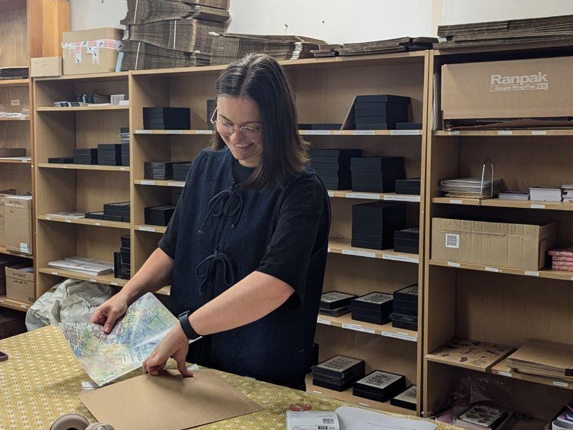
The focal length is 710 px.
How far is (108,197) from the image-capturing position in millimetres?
4333

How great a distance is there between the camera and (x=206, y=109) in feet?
12.5

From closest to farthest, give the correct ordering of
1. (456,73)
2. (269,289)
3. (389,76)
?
(269,289)
(456,73)
(389,76)

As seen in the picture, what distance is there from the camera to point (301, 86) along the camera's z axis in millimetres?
3532

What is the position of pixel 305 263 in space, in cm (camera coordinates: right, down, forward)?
(5, 12, 172)

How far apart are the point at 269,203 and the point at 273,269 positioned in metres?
0.22

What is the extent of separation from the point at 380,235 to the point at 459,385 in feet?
2.62

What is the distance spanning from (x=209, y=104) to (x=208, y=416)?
2153mm

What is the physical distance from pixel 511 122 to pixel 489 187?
30cm

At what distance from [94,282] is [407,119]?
2079mm

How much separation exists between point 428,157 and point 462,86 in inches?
12.1

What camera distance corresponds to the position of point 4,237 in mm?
4447

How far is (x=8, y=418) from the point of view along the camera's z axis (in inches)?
58.7

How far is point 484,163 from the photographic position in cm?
313

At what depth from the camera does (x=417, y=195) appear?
2.96 meters

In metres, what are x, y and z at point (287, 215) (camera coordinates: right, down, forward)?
(0.00, 0.00, 1.73)

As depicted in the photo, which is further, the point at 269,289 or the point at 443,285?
the point at 443,285

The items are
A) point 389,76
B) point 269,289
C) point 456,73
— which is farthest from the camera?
point 389,76

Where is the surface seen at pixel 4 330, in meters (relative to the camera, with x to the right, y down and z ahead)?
(-1.86, 0.77, 4.57)

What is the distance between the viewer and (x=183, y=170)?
363 centimetres

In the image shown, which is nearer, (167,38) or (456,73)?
(456,73)

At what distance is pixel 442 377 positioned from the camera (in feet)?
10.2

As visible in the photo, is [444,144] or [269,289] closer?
[269,289]
